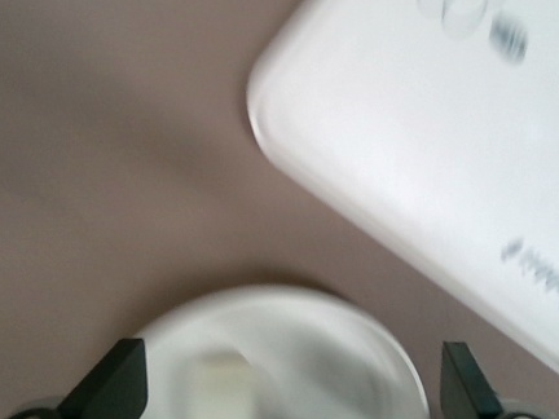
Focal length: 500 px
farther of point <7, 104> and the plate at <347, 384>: The plate at <347, 384>.
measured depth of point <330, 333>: 0.295 m.
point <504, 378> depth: 0.323 m.
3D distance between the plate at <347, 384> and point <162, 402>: 0.107 m.
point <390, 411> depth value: 0.307 m.
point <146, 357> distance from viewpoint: 0.277 m.
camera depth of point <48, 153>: 0.263 m.
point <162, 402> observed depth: 0.289 m.
